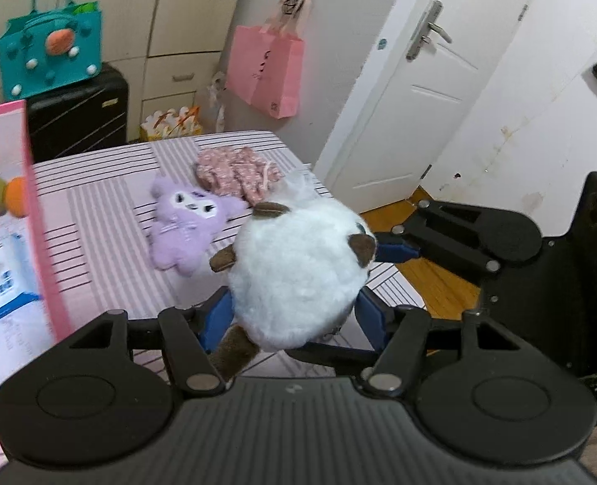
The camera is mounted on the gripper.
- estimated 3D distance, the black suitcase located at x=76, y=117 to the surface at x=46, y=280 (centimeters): 75.4
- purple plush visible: 1
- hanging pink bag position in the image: x=266, y=71
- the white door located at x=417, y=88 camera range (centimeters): 94.3
